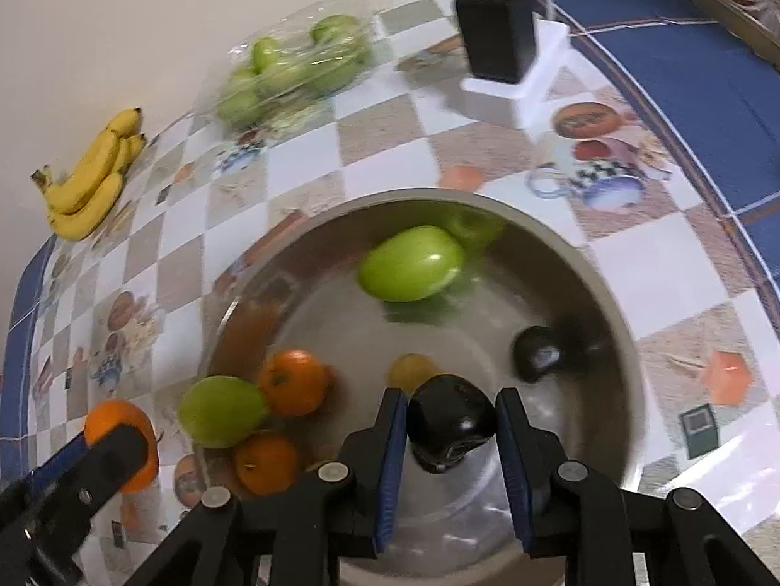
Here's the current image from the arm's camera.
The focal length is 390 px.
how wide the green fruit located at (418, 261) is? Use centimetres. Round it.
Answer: 4
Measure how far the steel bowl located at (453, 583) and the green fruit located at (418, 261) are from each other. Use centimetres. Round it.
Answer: 16
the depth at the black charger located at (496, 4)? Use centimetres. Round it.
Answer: 17
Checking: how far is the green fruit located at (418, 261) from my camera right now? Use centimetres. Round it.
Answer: 19
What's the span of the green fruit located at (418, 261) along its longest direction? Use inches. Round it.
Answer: 2
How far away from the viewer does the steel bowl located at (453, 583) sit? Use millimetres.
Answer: 152
